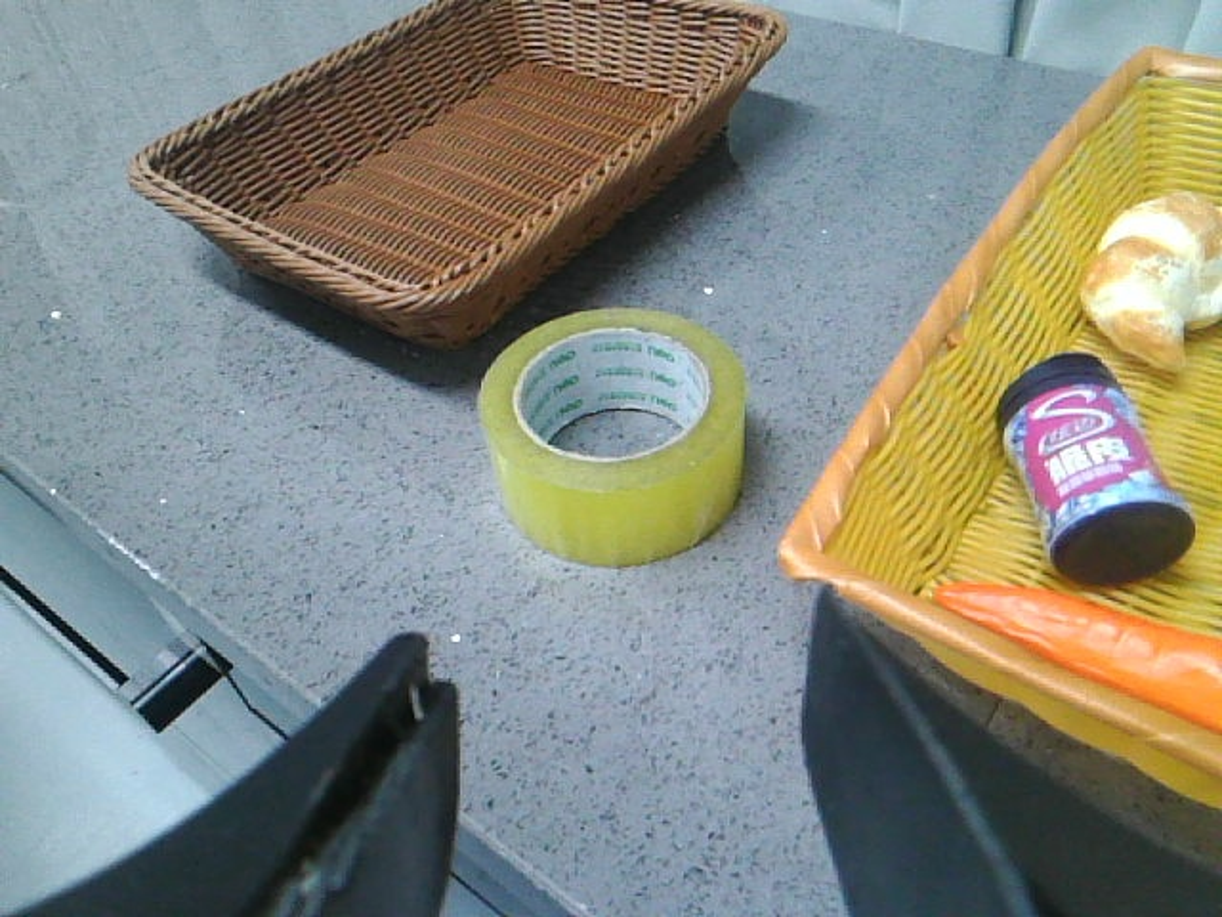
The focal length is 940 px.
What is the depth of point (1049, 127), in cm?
60.3
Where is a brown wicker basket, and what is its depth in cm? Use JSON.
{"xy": [409, 180], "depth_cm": 58.9}
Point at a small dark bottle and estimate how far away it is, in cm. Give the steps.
Pixel: (1114, 524)
Opposite edges: (1035, 365), (1141, 577)
Apparent size = sqrt((1141 - 1035)**2 + (577 - 365)**2) = 237 px
Physical size ~ 8.7 cm
Depth = focal length * physical size / apparent size = 940 * 8.7 / 237 = 34.5 cm
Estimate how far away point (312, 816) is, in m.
0.07
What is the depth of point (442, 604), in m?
0.38
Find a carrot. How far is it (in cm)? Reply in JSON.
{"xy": [1159, 663], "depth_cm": 29.4}
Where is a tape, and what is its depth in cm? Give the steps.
Pixel: (638, 507)
Opposite edges: (485, 436), (743, 436)
Apparent size = 743 - 485 = 258 px
Physical size ~ 10.3 cm
Depth = focal length * physical size / apparent size = 940 * 10.3 / 258 = 37.5 cm
